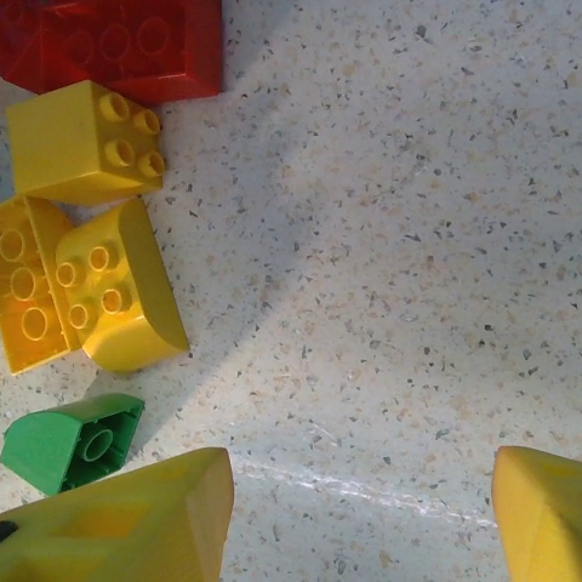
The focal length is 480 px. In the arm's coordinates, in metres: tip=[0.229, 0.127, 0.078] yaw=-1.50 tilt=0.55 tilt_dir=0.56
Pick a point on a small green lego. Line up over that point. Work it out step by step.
Small green lego: pixel (66, 448)
Where the gripper would land: (417, 403)
Error right in the picture ≈ -0.116 m
Error up in the picture ≈ -0.016 m
Picture right, in the arm's axes = (cos(yaw), sin(yaw)) = (cos(-1.50), sin(-1.50)) = (0.071, -0.997)
Picture up, in the arm's axes = (-sin(yaw), cos(yaw)) = (0.997, 0.071)
Move = error right × picture right + error up × picture up = -0.116 × (0.071, -0.997) + (-0.016) × (0.997, 0.071) = (-0.024, 0.115) m
New position = tip + move = (0.229, 0.127) + (-0.024, 0.115) = (0.205, 0.242) m
Distance to move = √((-0.024)² + 0.115²) = 0.117 m
Already lined up (within 0.02 m)? 0.117 ≥ 0.02, so no
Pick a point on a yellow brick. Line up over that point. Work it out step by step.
Yellow brick: pixel (84, 146)
Where the gripper would land: (417, 403)
Error right in the picture ≈ -0.105 m
Error up in the picture ≈ 0.087 m
Picture right, in the arm's axes = (cos(yaw), sin(yaw)) = (cos(-1.50), sin(-1.50)) = (0.071, -0.997)
Picture up, in the arm's axes = (-sin(yaw), cos(yaw)) = (0.997, 0.071)
Move = error right × picture right + error up × picture up = -0.105 × (0.071, -0.997) + 0.087 × (0.997, 0.071) = (0.079, 0.111) m
New position = tip + move = (0.229, 0.127) + (0.079, 0.111) = (0.308, 0.238) m
Distance to move = √(0.079² + 0.111²) = 0.136 m
Already lined up (within 0.02 m)? 0.136 ≥ 0.02, so no
